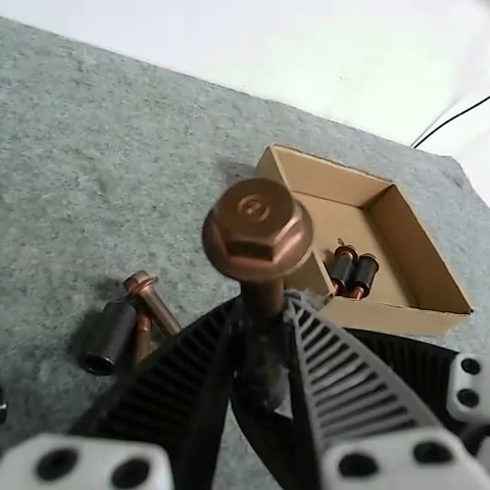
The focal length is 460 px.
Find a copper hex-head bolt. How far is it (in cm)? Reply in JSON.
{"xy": [257, 232], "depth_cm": 8.1}
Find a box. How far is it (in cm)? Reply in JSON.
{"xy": [359, 208], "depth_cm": 46.9}
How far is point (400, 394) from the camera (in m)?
0.09
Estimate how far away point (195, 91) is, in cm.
46.4
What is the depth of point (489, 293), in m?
0.49
